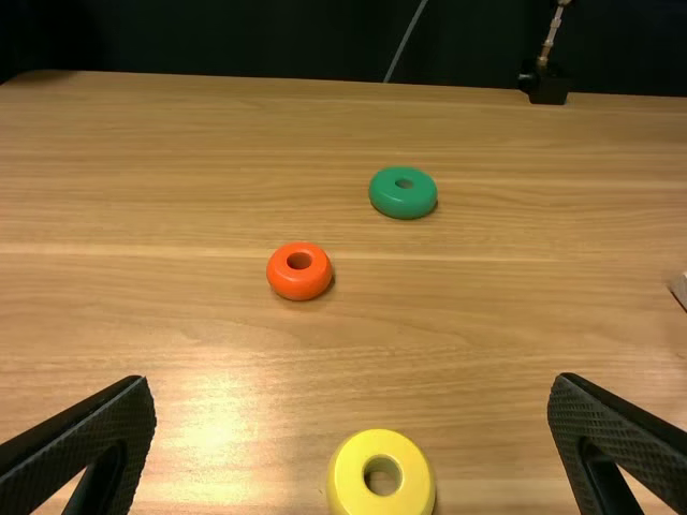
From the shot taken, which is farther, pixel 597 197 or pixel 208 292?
pixel 597 197

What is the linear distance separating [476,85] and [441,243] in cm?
38.9

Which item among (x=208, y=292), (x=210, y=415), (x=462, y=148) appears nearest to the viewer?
(x=210, y=415)

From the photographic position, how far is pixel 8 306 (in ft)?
0.859

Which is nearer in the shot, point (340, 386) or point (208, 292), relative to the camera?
point (340, 386)

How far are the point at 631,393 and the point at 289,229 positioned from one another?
0.250m

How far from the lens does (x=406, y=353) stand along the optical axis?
0.824 feet

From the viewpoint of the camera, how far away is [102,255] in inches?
11.79

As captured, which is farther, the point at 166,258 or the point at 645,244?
the point at 645,244

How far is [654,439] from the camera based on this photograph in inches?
2.41

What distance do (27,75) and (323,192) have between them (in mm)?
458

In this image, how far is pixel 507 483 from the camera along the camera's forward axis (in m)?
0.198

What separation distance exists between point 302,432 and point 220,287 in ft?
0.383

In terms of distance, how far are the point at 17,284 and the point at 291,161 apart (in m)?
0.239

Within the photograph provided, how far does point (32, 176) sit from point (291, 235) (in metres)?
0.246

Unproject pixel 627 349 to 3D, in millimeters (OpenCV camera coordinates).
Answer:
(176, 59, 262)

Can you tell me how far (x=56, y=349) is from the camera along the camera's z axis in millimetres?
241

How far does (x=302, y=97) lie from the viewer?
0.524m

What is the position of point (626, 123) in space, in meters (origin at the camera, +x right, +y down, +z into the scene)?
(0.347, -0.164, 0.517)

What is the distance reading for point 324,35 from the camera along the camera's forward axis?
55.4 centimetres

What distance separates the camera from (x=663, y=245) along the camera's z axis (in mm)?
342

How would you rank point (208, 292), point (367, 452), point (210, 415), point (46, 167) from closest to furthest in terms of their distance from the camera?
point (367, 452)
point (210, 415)
point (208, 292)
point (46, 167)

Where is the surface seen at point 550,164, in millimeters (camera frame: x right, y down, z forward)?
(210, -94, 432)
